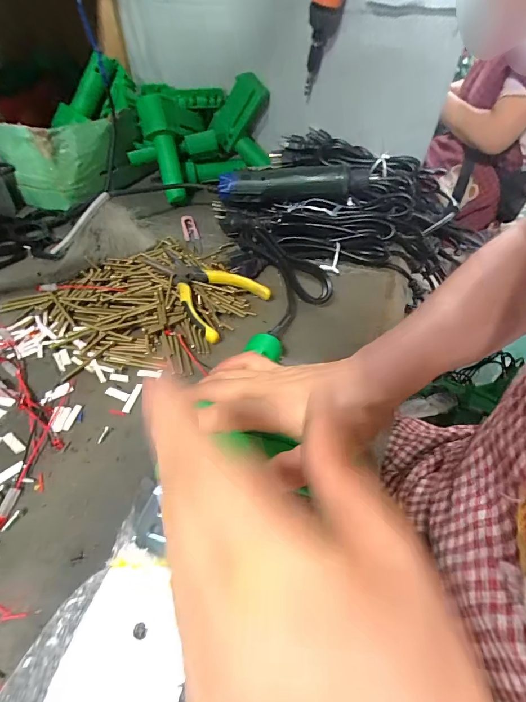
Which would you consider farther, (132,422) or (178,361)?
(178,361)

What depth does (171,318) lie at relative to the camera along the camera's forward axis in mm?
365

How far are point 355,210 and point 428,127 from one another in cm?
20.5

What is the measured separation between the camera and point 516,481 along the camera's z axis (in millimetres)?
163

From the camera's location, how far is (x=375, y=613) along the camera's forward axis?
80 mm

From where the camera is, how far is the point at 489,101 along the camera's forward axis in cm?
81.2

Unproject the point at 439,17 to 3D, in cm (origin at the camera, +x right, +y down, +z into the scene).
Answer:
(22.8, -43.2, 43.4)

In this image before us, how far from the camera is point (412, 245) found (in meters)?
0.498

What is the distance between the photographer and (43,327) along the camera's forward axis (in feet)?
1.148

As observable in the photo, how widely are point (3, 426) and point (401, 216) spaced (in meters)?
0.524

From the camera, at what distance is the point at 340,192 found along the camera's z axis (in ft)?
1.615

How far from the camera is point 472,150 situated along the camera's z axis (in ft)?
2.843

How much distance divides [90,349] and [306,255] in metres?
0.294

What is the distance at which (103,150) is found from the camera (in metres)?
0.542

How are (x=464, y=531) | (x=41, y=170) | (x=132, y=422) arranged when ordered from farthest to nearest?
(x=41, y=170) > (x=132, y=422) > (x=464, y=531)

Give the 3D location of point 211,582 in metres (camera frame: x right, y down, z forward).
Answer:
(-0.013, 0.057, 0.082)

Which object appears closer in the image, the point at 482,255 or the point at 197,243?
the point at 482,255

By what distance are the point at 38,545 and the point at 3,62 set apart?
84.6 cm

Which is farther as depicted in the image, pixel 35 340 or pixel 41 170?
pixel 41 170

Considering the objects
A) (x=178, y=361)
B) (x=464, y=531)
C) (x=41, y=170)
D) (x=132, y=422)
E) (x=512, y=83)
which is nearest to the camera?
(x=464, y=531)

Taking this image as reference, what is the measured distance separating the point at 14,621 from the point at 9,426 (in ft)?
0.468

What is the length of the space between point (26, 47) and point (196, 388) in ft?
2.463

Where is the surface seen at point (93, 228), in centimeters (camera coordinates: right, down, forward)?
(-22.1, -16.0, 43.9)
